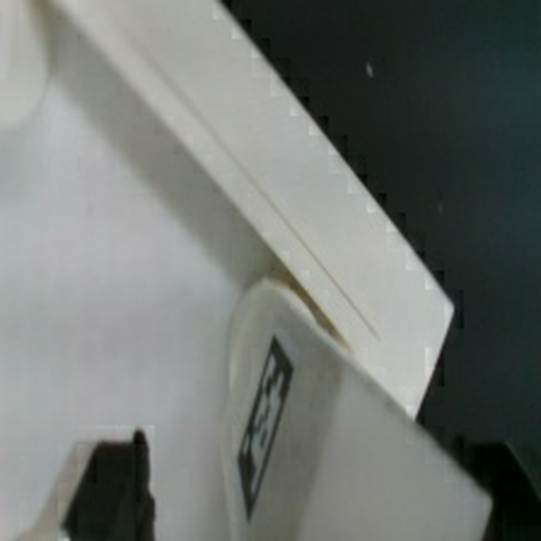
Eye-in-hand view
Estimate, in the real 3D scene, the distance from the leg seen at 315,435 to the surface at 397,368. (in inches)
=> 3.0in
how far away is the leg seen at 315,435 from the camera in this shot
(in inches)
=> 2.5in
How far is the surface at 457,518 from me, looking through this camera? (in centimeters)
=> 6.3cm
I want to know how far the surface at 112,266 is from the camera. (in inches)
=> 5.5in
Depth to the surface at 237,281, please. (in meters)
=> 0.147m
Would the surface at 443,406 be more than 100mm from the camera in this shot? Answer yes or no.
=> Yes
